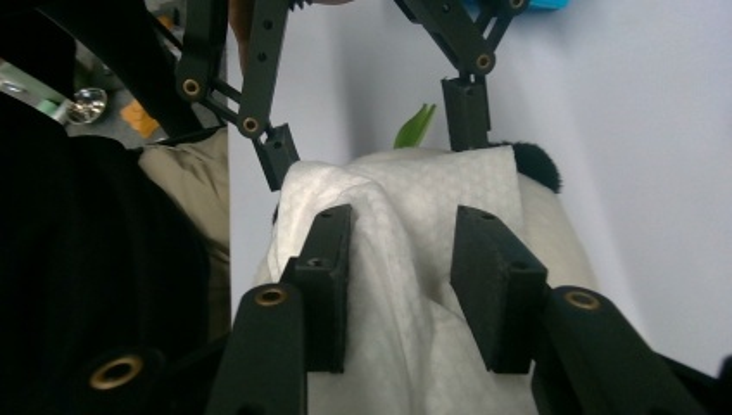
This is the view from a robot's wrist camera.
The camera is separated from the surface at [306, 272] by 0.068 metres.
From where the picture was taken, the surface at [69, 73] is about 1.073 metres away.
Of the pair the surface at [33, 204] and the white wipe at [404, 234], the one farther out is the surface at [33, 204].
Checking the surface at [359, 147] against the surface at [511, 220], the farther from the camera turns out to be the surface at [359, 147].
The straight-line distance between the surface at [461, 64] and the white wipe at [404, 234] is 0.084 metres.
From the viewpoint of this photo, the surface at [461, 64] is 0.142 metres away.
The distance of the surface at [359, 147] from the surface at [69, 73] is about 1.232 metres.
